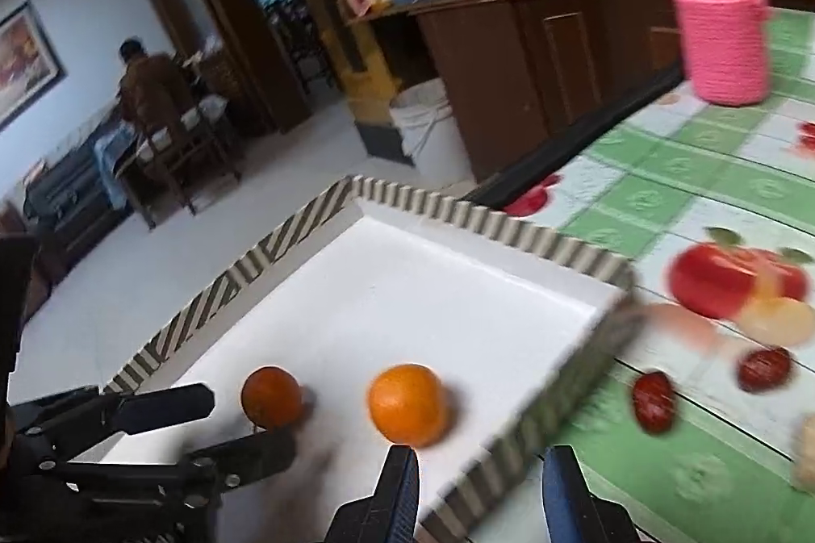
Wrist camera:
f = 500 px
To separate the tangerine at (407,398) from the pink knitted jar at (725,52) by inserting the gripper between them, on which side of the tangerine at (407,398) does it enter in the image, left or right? Right
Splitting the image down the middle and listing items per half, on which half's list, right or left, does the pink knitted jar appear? Right
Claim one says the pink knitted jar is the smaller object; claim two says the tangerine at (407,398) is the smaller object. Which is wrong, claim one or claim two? Claim one
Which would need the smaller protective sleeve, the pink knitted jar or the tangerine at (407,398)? The tangerine
